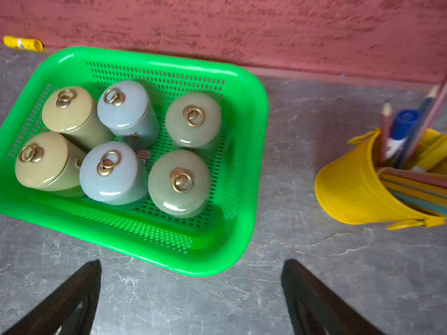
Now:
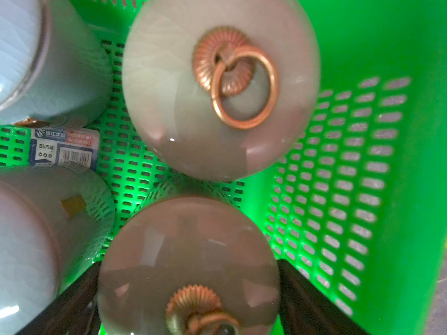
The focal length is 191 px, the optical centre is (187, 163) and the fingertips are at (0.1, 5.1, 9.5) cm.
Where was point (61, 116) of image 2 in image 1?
[141, 137]
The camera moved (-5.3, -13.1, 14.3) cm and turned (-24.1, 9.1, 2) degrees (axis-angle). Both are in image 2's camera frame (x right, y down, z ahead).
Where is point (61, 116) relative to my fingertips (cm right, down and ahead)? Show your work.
Same point in image 1: (141, 137)
Lens distortion: small
Corrected for the turn = (141, 137) rotated by (24.1, -9.1, -2) degrees = (93, 42)
Parallax in y = 42 - 116 = -74 px
Pixels from centre = 42 - 163 = -121 px
Depth = (focal length * move down - pixels from centre * move ahead) / parallax = (191 * (-13.1) - (-121) * 14.3) / (-74) = (-2502.1 - (-1730.3)) / (-74) = -771.8 / (-74) = 10.4 cm
Right of the camera: about -6.9 cm
Down from the camera: about -2.4 cm
From the fingertips = (right, down, depth) - fingertips = (-6.9, -2.4, 10.4) - (0.1, 5.1, 9.5) = (-7.0, -7.5, 0.9) cm
Is that point where the fingertips would close? no
